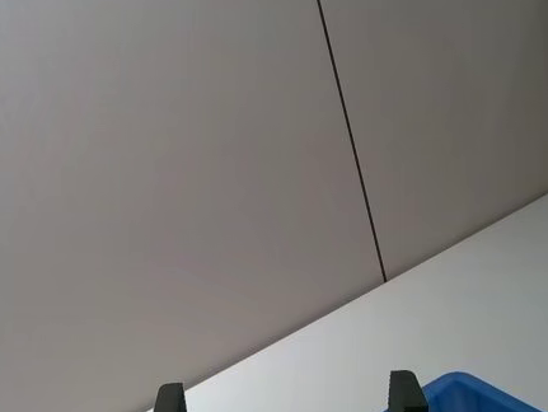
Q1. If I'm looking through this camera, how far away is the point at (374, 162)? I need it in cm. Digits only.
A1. 63.1

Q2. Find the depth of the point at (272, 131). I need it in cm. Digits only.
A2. 56.2

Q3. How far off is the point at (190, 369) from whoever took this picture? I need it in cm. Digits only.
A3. 54.8

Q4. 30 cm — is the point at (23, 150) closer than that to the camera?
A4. No.

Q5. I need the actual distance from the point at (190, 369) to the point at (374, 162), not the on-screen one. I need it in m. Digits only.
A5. 0.332

